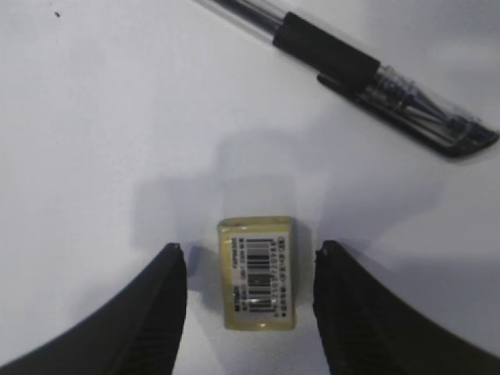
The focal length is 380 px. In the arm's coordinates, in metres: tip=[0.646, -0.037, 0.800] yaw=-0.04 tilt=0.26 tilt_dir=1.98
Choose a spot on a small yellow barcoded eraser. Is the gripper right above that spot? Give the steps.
Small yellow barcoded eraser: pixel (258, 283)
Where the gripper would land: (247, 253)
Error right in the image: about 0.003 m
Error up in the image: about -0.006 m
Image right, in the arm's axes = (cos(yaw), sin(yaw)) = (cos(-0.04), sin(-0.04)) = (0.999, -0.040)
Image up, in the arm's axes = (-sin(yaw), cos(yaw)) = (0.040, 0.999)
Move = error right * image right + error up * image up = 0.003 * (0.999, -0.040) + (-0.006) * (0.040, 0.999) = (0.003, -0.006) m
Target = tip + move = (0.646, -0.037) + (0.003, -0.006) = (0.649, -0.043) m
Length of the move = sqrt(0.003^2 + (-0.006)^2) = 0.007 m
Lined up (within 0.02 m)? 0.007 < 0.02, so yes
